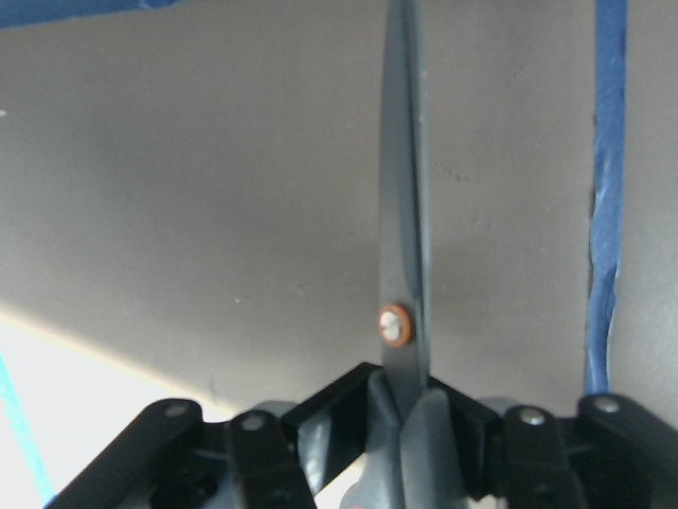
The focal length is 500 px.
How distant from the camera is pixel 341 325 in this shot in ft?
0.614

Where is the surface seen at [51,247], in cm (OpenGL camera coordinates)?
(-10.8, 0.2, -18.0)

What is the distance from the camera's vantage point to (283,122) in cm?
16.6

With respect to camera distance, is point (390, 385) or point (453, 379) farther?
point (453, 379)

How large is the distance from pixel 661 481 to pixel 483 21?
13.4cm

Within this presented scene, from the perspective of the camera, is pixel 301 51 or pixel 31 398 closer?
pixel 301 51

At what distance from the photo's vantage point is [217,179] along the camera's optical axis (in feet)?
0.564

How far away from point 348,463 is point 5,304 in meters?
0.146

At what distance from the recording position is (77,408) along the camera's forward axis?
199 millimetres

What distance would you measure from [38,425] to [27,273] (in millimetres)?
67

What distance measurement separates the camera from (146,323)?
188 millimetres

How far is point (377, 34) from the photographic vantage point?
0.158 meters

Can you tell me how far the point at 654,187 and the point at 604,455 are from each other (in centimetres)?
10.9

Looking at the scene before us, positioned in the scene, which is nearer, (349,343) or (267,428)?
(267,428)

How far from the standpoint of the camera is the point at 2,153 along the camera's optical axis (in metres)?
0.170

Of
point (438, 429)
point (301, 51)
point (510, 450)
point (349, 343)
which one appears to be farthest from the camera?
point (349, 343)

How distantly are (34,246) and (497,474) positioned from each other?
17.1 cm

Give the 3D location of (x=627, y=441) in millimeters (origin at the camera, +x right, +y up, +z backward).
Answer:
(55, -37, -96)

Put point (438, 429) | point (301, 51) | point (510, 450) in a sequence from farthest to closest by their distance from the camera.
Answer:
1. point (301, 51)
2. point (438, 429)
3. point (510, 450)

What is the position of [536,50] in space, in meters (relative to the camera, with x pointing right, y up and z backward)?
(0.061, 0.065, -0.159)

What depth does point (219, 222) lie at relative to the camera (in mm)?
176

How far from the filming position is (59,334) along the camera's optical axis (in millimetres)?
190

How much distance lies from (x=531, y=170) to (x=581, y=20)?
0.159ft
